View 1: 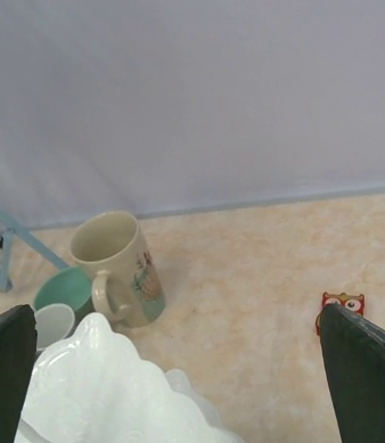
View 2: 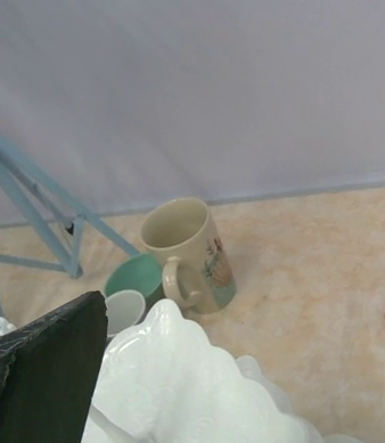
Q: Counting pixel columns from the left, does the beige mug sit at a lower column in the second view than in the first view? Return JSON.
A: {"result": "no"}
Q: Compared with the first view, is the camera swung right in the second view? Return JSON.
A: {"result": "no"}
